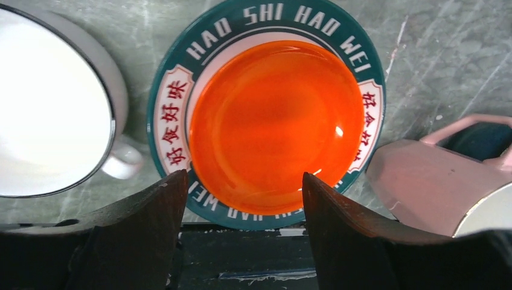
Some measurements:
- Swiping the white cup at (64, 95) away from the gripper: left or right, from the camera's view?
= left
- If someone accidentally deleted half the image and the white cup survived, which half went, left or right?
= right
